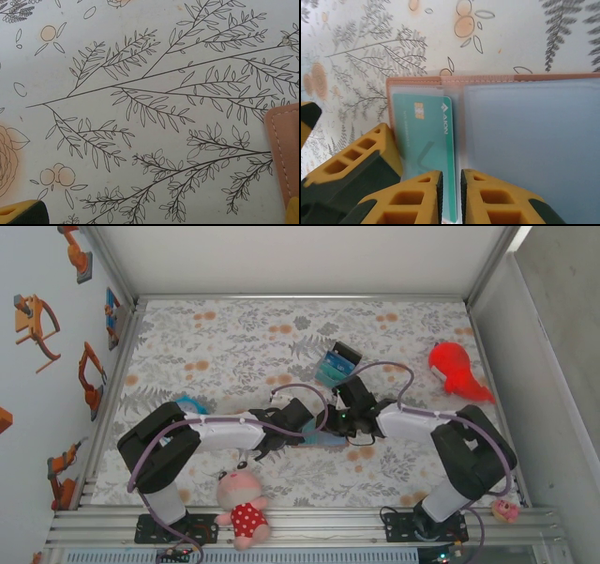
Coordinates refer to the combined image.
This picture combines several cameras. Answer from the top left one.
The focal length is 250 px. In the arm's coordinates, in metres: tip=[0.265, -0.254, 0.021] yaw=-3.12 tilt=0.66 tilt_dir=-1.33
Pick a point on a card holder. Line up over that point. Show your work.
Card holder: at (288, 151)
Going straight down, the gripper lands at: (171, 206)
Offset right in the image: about 0.049 m
Offset up in the image: about 0.022 m
Image right, in the arm's axes = (cos(yaw), sin(yaw)) = (cos(-3.12), sin(-3.12)) = (-1.000, -0.022)
Image up, in the arm's axes = (-sin(yaw), cos(yaw)) = (0.022, -1.000)
Move = offset right * image right + offset up * image up = 0.049 * (-1.000, -0.022) + 0.022 * (0.022, -1.000) = (-0.049, -0.023) m
Target = tip + move = (0.265, -0.254) + (-0.049, -0.023) = (0.216, -0.277) m
Distance to move = sqrt((-0.049)^2 + (-0.023)^2) = 0.054 m
Lined up before moving (within 0.02 m)? 0.054 >= 0.02, so no
